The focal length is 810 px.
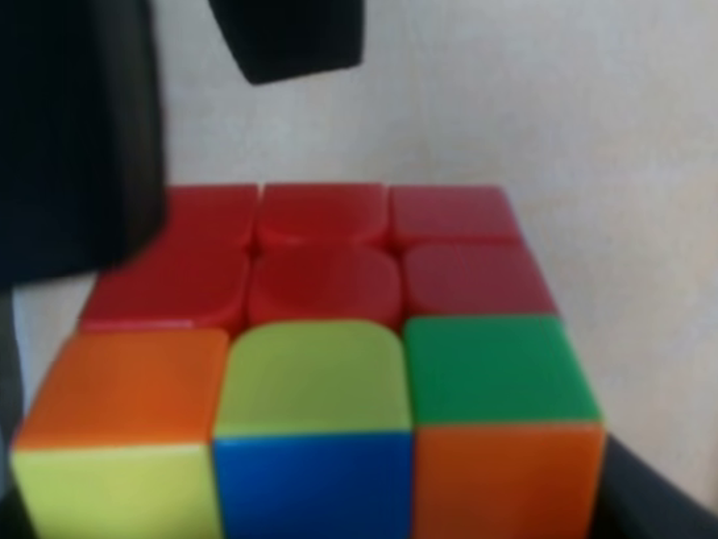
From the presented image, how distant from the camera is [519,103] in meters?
0.394

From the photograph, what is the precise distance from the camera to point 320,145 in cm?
37.8

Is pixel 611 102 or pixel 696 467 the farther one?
pixel 611 102

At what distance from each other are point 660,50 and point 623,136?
5.7cm

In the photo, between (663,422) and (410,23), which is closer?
(663,422)

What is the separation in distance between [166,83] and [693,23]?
27.0cm

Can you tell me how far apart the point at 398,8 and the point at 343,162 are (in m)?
0.093

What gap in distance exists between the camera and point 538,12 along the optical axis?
0.416 meters

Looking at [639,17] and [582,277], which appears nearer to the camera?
[582,277]

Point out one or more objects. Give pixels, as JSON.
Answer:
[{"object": "multicoloured plastic puzzle cube", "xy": [307, 388]}]

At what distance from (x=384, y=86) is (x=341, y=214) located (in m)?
0.284

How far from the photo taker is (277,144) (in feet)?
1.236

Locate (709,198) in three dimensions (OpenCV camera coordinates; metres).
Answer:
(0.167, -0.034, 0.384)

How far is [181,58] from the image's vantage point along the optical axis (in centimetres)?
38.9

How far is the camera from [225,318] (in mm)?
98

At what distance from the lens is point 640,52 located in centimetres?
41.1

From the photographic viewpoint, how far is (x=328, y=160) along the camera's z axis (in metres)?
0.376

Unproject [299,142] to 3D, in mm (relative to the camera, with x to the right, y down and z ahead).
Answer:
(-28, -59, 377)
